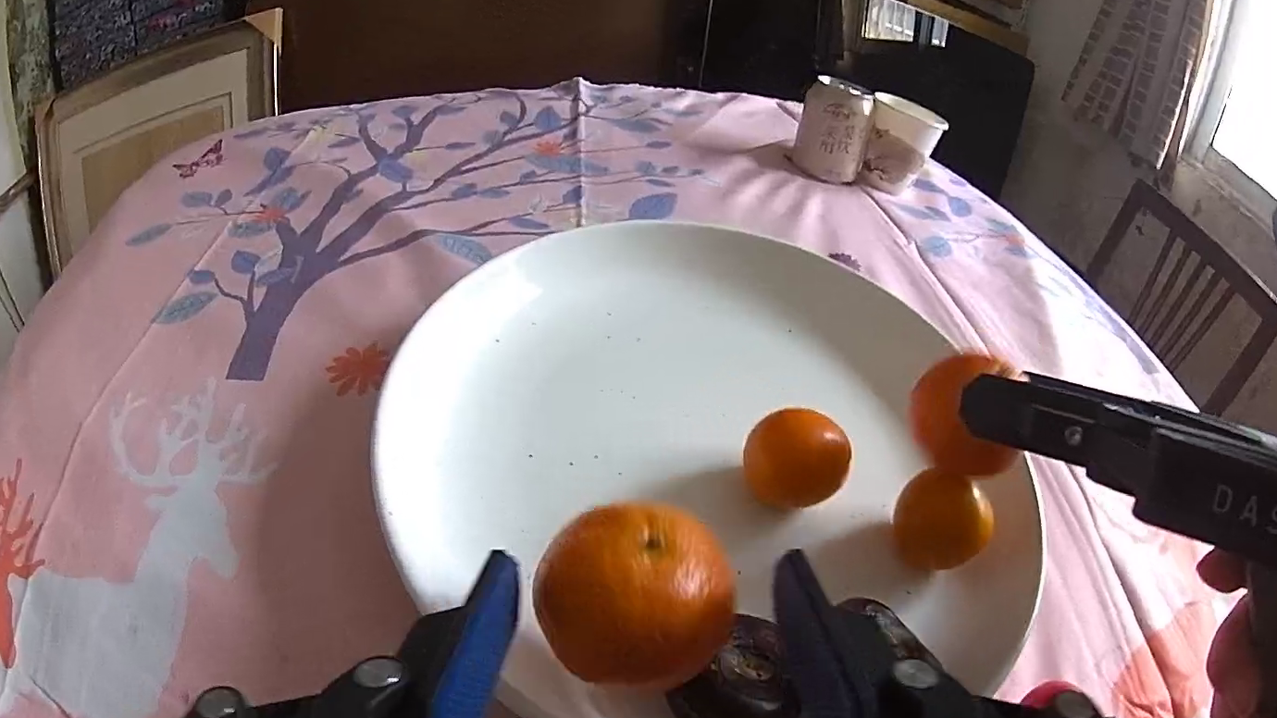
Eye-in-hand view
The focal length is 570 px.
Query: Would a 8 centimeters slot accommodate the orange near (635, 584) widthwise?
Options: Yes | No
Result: Yes
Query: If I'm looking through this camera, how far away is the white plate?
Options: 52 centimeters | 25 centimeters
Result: 25 centimeters
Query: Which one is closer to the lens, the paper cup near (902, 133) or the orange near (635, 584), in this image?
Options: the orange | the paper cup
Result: the orange
